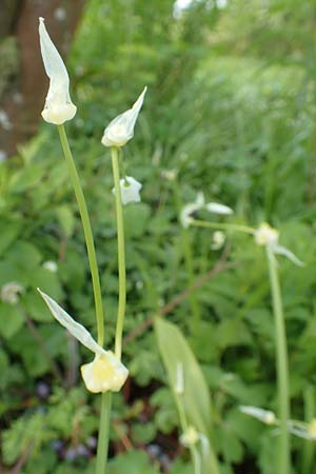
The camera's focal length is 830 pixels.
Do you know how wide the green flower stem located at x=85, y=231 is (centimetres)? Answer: Close to 0.2 cm.
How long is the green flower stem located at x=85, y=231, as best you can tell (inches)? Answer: close to 1.9 in
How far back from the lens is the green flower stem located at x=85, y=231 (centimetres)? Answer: 18.4 cm from the camera.
